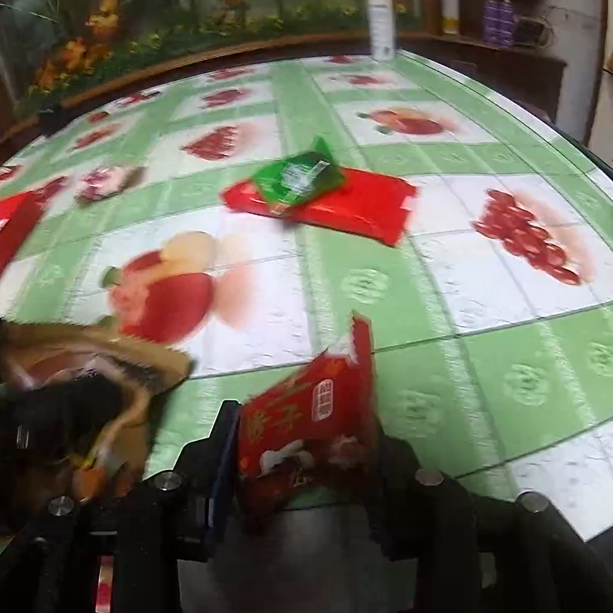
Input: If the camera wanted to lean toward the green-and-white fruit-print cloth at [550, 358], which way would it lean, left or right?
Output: right
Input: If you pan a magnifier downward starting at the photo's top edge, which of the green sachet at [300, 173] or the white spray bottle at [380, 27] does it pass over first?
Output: the white spray bottle
